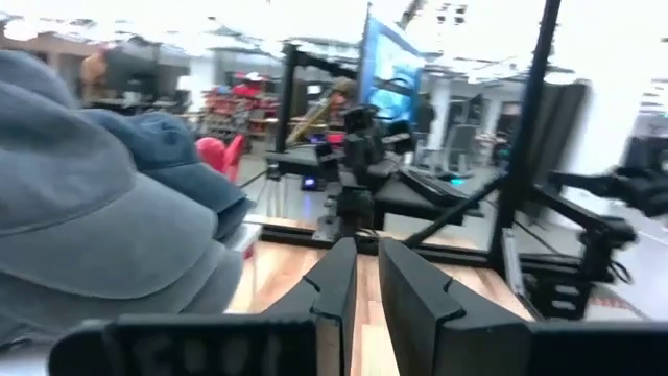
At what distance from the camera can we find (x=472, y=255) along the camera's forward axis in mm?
844

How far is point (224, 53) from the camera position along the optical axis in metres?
4.325

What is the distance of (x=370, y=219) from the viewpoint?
867 mm

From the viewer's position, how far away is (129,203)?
26.2 centimetres

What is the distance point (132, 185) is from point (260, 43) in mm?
4487

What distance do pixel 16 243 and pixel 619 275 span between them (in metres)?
1.046

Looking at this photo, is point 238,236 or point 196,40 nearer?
point 238,236

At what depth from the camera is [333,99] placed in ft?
4.529

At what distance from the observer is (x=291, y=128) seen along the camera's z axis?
1.381m

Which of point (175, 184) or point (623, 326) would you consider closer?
point (623, 326)

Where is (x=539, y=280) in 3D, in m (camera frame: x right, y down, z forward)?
(0.472, 0.207, 0.782)

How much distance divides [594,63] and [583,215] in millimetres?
3364

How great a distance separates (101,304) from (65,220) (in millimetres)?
64

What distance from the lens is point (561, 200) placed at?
0.916 m

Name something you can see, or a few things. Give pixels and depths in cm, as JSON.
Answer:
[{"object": "grey cap", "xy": [94, 218], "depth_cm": 24.3}]

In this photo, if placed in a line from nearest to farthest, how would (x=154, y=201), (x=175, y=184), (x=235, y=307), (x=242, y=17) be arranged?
(x=154, y=201) < (x=175, y=184) < (x=235, y=307) < (x=242, y=17)

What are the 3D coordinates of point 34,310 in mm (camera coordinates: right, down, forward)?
(-198, 78, 219)

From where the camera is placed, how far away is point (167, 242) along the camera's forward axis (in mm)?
267
